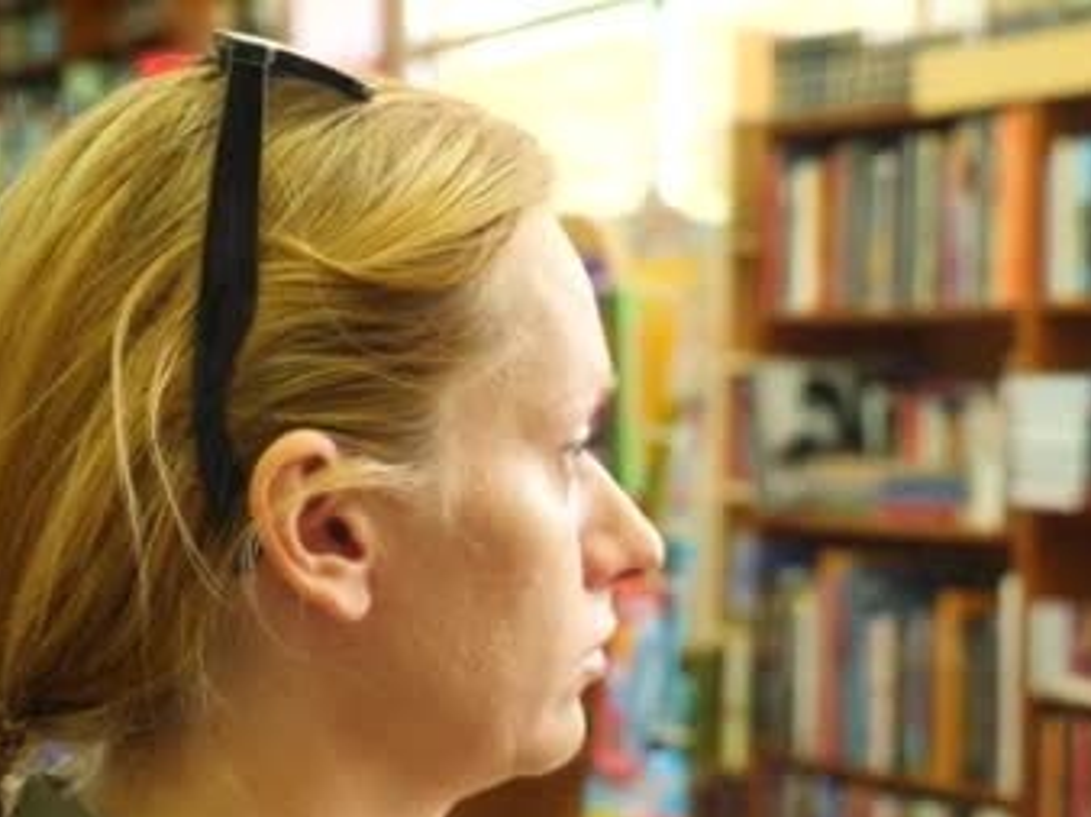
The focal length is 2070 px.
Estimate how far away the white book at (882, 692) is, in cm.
439.5
